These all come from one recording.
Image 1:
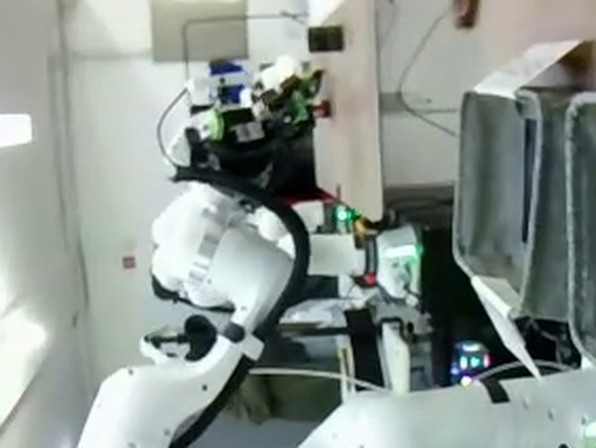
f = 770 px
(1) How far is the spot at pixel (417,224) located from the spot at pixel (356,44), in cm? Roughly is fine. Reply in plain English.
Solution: Straight-line distance, the spot at pixel (417,224) to the spot at pixel (356,44): 52 centimetres.
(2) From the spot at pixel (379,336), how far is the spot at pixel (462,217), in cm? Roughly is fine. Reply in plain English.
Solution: From the spot at pixel (379,336) to the spot at pixel (462,217) it is 128 centimetres.
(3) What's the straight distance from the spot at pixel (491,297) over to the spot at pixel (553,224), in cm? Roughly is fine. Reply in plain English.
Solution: The vector from the spot at pixel (491,297) to the spot at pixel (553,224) has a length of 15 centimetres.
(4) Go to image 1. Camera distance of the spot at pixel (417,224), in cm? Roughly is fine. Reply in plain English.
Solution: The camera sees the spot at pixel (417,224) at a depth of 205 centimetres.
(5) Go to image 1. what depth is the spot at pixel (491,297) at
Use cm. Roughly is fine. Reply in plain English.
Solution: The spot at pixel (491,297) appears at a camera distance of 81 centimetres.
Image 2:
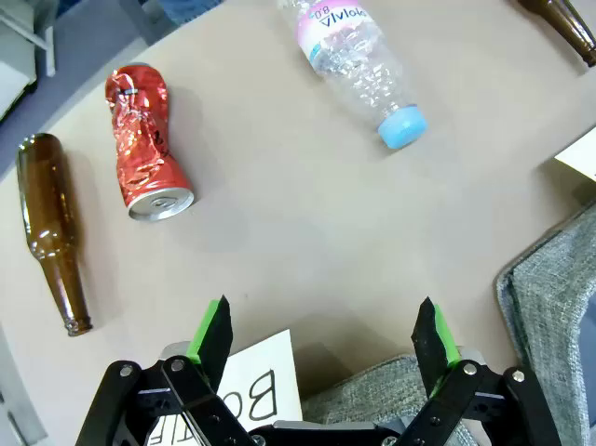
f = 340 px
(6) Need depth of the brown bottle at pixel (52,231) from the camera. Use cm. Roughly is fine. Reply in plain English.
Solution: The image puts the brown bottle at pixel (52,231) at a depth of 24 centimetres.
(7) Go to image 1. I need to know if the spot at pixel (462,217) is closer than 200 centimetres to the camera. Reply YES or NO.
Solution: YES.
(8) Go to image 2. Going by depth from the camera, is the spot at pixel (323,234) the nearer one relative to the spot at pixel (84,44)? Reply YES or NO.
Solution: YES.
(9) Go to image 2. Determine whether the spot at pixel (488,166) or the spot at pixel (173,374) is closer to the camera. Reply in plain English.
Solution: Between the spot at pixel (173,374) and the spot at pixel (488,166), the nearer to the camera turns out to be the spot at pixel (173,374).
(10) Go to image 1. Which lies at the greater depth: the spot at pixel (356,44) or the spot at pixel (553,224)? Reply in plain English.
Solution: Between the spot at pixel (356,44) and the spot at pixel (553,224), the more distant from the lens is the spot at pixel (356,44).
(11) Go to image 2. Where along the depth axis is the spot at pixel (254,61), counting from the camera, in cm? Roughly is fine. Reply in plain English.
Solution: From the lens, the spot at pixel (254,61) is about 27 centimetres away.
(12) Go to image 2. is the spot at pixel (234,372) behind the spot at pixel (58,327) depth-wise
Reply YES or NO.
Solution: NO.
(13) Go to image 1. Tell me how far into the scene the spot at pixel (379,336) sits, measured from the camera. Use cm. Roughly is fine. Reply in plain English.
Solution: The image puts the spot at pixel (379,336) at a depth of 219 centimetres.
